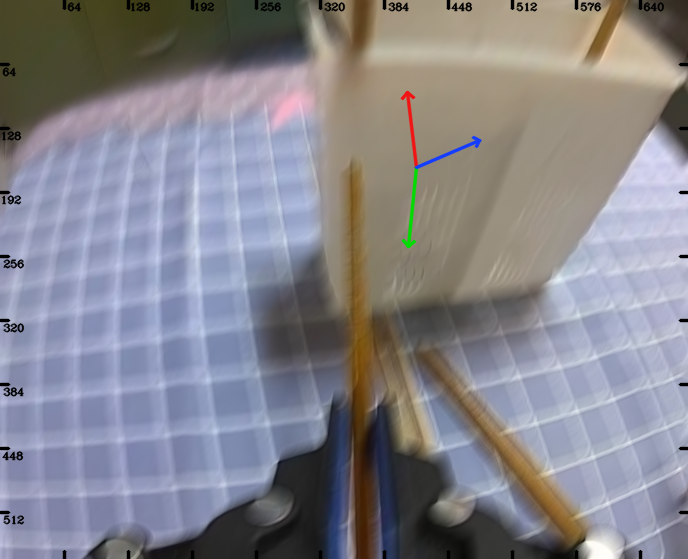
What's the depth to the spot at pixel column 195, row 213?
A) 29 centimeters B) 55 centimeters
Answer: A) 29 centimeters
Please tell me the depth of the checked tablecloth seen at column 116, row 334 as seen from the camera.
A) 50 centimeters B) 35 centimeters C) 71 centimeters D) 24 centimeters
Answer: D) 24 centimeters
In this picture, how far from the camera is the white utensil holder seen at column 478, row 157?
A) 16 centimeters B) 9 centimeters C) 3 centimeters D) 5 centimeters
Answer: A) 16 centimeters
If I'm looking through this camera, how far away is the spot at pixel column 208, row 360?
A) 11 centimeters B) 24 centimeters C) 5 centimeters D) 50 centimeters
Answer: B) 24 centimeters
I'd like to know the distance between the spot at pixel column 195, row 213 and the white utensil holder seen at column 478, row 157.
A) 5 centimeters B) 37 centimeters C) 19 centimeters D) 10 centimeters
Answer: C) 19 centimeters
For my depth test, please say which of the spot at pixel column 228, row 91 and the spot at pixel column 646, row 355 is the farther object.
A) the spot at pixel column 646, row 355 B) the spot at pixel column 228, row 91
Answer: B) the spot at pixel column 228, row 91
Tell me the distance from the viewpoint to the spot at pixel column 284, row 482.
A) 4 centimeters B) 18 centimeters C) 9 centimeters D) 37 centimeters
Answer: C) 9 centimeters
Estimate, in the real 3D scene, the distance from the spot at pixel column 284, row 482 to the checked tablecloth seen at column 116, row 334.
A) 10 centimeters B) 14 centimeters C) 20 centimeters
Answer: C) 20 centimeters
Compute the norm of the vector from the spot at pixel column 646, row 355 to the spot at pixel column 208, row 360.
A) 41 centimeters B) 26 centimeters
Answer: B) 26 centimeters
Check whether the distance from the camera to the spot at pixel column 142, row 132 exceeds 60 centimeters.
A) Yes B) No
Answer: B) No
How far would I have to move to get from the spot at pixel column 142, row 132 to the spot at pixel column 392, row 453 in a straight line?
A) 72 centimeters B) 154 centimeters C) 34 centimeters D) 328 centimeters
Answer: C) 34 centimeters
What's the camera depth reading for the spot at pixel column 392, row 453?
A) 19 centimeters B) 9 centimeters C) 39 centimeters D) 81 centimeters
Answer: B) 9 centimeters
